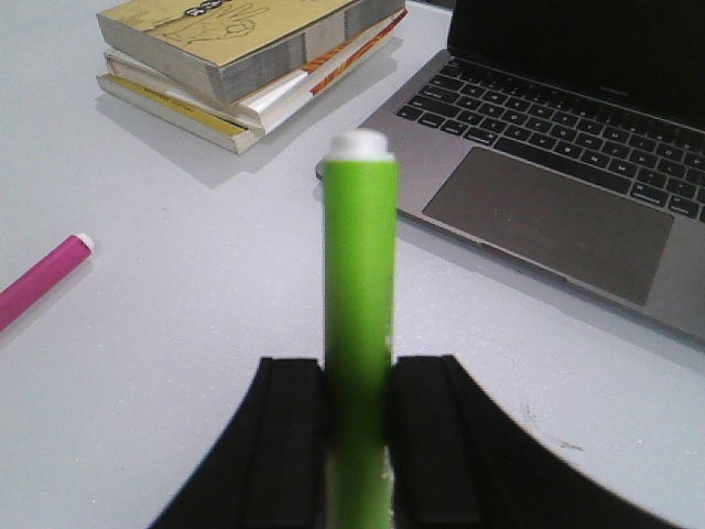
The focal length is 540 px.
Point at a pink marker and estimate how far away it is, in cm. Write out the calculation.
Pixel: (72, 252)
Endpoints: (31, 268), (49, 289)
Apparent span = √((49 − 31)² + (289 − 268)²) = 28 px
Physical span ≈ 1.5 cm
Depth = focal length × physical span / apparent span = 540 × 1.5 / 28 = 28.9 cm
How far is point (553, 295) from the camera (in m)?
0.315
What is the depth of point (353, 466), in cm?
11.1
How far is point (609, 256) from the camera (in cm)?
32.4
